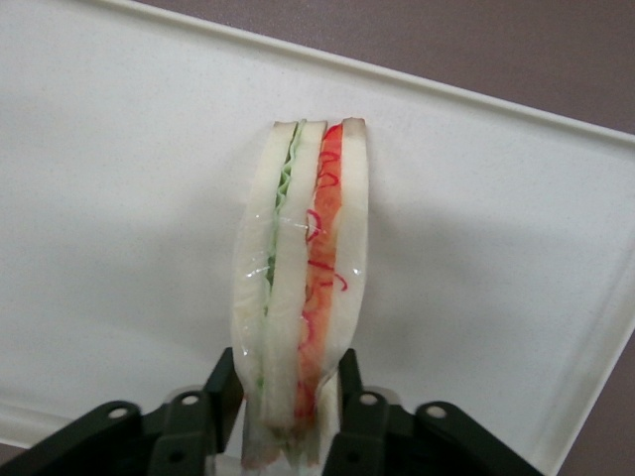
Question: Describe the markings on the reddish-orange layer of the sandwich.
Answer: Thin, curly bright red strands

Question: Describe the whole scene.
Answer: A wrapped sandwich with green and red-orange fillings between slices of white bread sits between two black gripper jaws. Beneath it is a large white tray with a raised rim. The tray rests on a plain brownish surface.

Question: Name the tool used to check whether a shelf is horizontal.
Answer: A spirit level

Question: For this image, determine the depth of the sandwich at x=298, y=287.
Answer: 13.7 cm, roughly.

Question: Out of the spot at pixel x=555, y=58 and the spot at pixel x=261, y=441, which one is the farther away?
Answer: The spot at pixel x=555, y=58 lies farther out.

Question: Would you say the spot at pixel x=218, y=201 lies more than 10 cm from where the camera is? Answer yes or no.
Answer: yes

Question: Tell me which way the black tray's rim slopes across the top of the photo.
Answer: The tray is white rather than black, and its top rim slopes down to the right.

